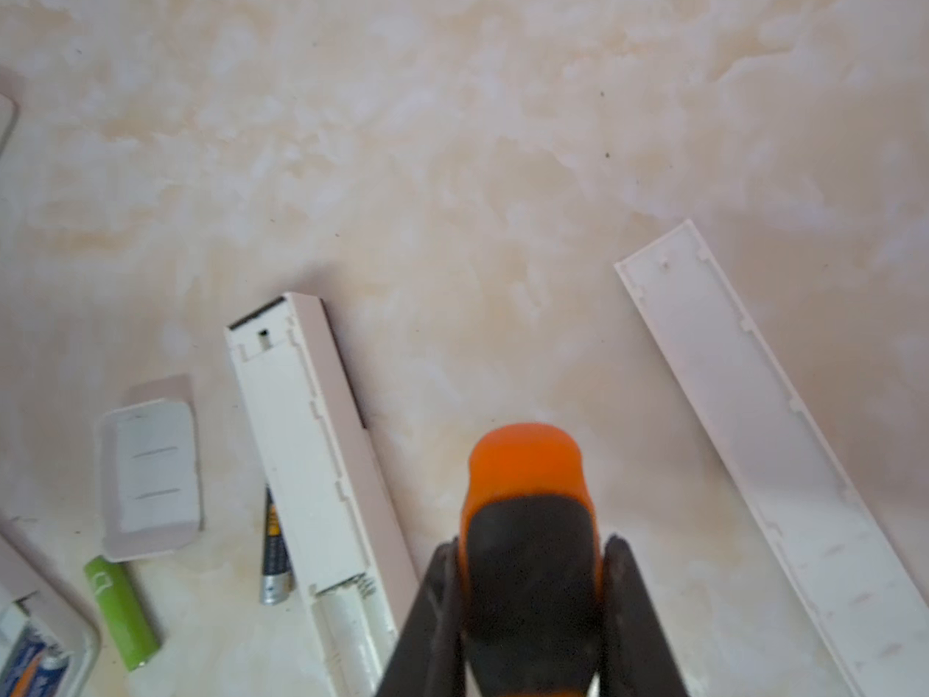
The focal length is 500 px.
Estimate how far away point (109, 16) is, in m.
0.244
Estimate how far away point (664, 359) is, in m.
0.164
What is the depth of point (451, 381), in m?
0.180
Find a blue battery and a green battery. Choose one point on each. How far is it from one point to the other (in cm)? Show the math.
Blue battery: pixel (51, 671), depth ≈ 19.5 cm
Green battery: pixel (119, 607), depth ≈ 19.4 cm
Offset across the image ≈ 3.7 cm
Depth offset = 19.5 − 19.4 = 0.1 cm
Distance = √(offset across the image² + depth offset²) = √(3.7² + 0.1²) = 3.7 cm
